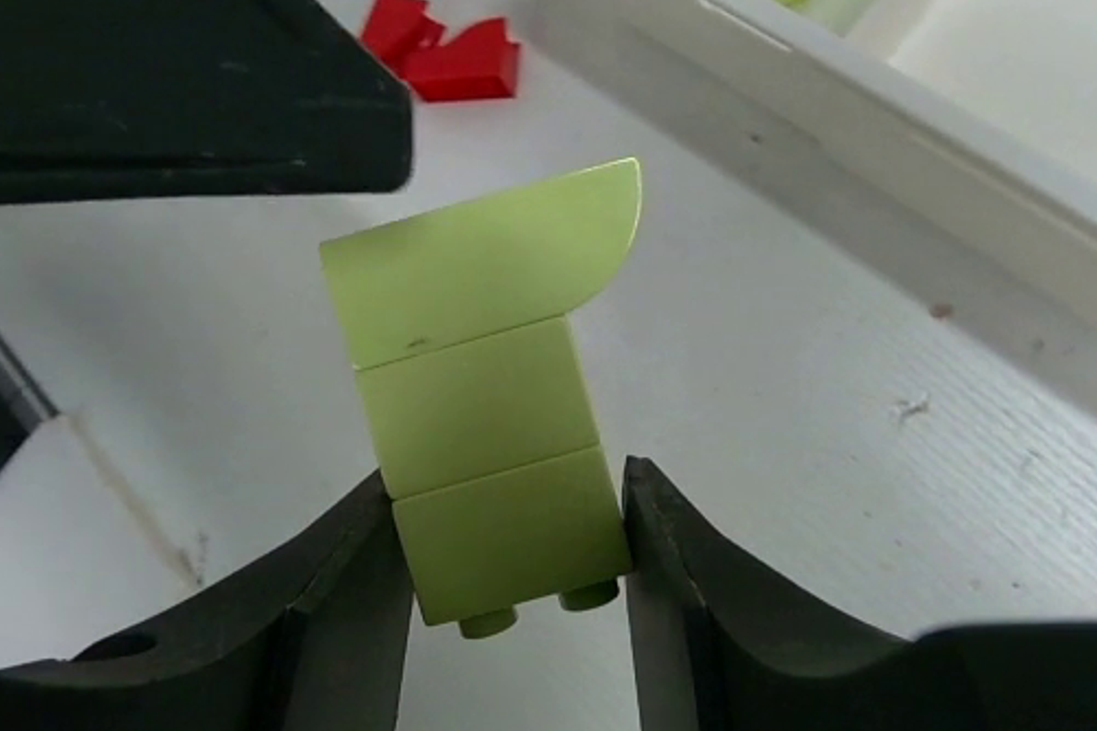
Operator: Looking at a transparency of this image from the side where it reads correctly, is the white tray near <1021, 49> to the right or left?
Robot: Right.
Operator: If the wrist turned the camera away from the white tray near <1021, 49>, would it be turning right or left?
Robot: Left.
